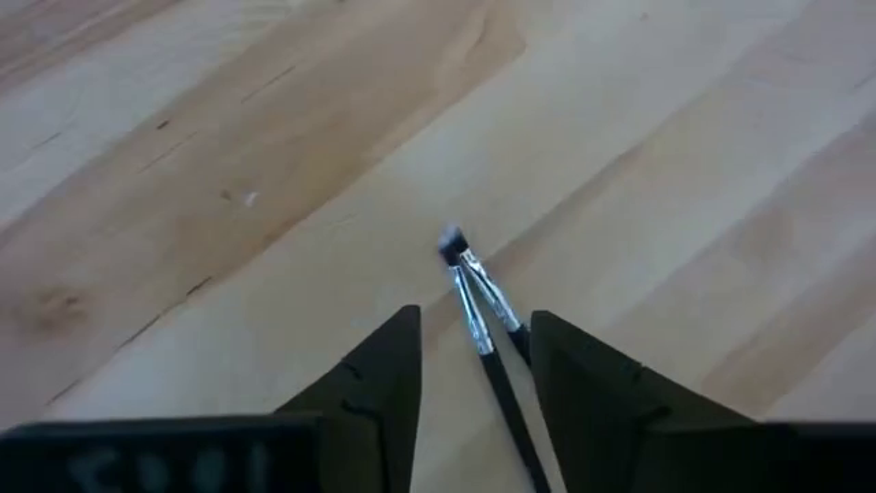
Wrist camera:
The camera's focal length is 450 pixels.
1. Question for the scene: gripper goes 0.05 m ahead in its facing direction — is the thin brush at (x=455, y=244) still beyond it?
no
